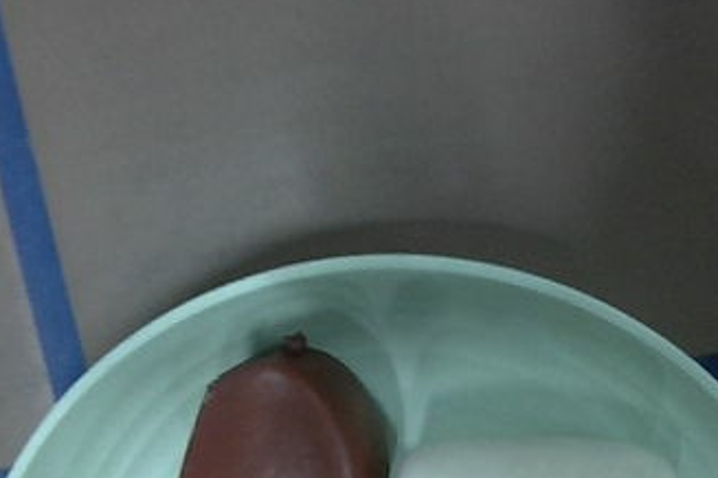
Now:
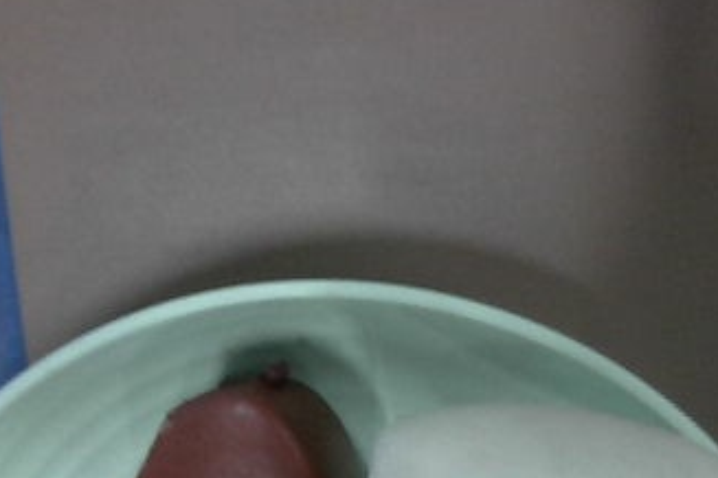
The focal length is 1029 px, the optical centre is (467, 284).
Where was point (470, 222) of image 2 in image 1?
[445, 193]
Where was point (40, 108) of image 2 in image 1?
[68, 150]
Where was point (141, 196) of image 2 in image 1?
[164, 212]
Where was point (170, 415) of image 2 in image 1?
[210, 388]
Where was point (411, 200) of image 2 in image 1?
[392, 182]
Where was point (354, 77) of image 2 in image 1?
[328, 84]
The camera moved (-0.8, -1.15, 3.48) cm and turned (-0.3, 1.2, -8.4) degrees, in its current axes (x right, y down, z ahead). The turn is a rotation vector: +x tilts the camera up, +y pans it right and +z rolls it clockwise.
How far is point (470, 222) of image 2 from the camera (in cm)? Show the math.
Same point in image 1: (445, 193)
Lens distortion: small
Without the rotation = (445, 193) rotated by (0.3, -1.2, 8.4) degrees = (437, 184)
Shift in y = 184 - 222 = -38 px
Pixels from centre = 184 - 284 = -100 px
Depth = (focal length × move down - pixels from centre × move ahead) / shift = (1029 × (-1.15) - (-100) × 3.48) / (-38) = (-1183.35 - (-348)) / (-38) = -835.35 / (-38) = 22.0 cm
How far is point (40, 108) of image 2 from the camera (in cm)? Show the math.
Same point in image 1: (68, 150)
Lens distortion: small
Without the rotation = (68, 150) rotated by (0.3, -1.2, 8.4) degrees = (67, 84)
Shift in x = 67 - 40 = 27 px
Pixels from centre = 67 - 467 = -400 px
Depth = (focal length × move right - pixels from centre × move ahead) / shift = (1029 × (-0.8) - (-400) × 3.48) / 27 = (-823.2 - (-1392)) / 27 = 568.8 / 27 = 21.1 cm
